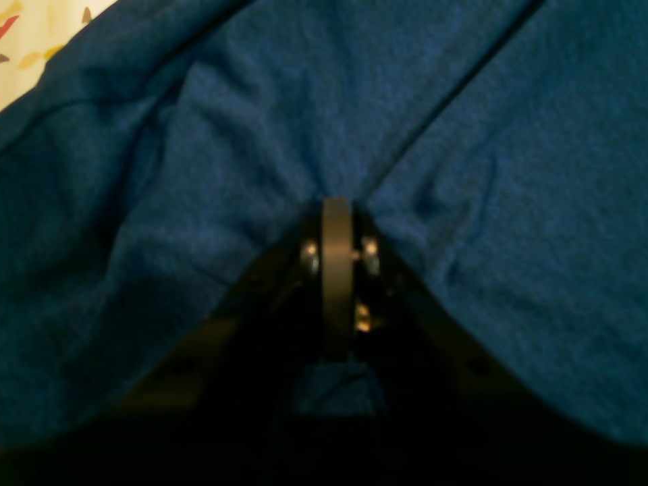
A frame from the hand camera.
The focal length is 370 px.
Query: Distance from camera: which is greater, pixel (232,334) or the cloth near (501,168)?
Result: The cloth near (501,168).
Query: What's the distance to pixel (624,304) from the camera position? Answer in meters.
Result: 0.099 meters.
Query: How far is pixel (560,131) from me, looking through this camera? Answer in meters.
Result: 0.110 meters.
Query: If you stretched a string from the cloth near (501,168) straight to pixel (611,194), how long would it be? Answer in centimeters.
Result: 3.1 centimeters.
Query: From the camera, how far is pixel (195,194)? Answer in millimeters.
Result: 131 millimeters.
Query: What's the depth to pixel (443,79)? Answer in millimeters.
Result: 118 millimeters.
